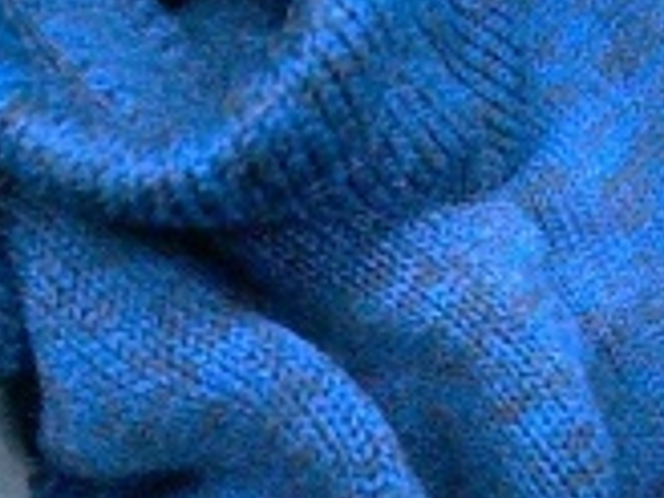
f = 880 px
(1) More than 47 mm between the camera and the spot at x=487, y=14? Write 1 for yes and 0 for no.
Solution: 1
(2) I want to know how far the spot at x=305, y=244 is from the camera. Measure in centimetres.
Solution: 9.2 cm
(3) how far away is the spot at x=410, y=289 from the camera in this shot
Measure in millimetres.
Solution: 92 mm
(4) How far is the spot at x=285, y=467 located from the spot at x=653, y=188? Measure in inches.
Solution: 2.5 in
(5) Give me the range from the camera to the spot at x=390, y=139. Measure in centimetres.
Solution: 9.1 cm
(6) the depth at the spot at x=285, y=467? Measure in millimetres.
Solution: 73 mm
